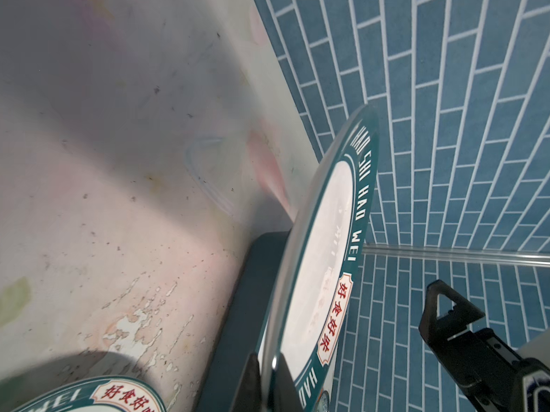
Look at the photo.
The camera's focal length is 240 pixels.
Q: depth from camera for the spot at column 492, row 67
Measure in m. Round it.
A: roughly 0.42 metres
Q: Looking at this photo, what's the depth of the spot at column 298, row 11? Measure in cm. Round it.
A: roughly 42 centimetres
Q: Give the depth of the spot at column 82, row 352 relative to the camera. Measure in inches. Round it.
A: roughly 7 inches
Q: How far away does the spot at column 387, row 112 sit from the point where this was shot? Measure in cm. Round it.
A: roughly 52 centimetres
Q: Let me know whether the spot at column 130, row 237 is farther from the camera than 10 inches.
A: no
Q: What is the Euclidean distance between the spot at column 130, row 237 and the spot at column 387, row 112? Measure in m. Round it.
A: roughly 0.52 metres
